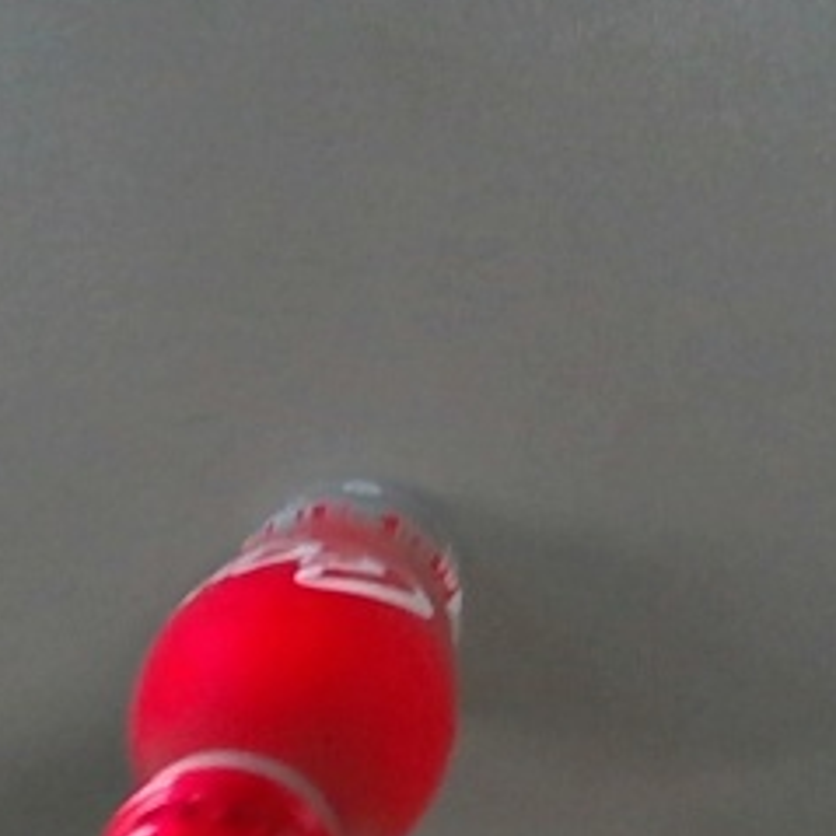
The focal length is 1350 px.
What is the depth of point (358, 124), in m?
0.30
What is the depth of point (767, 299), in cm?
30.6
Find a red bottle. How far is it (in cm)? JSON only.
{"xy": [295, 694], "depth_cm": 17.7}
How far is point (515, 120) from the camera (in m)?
0.30
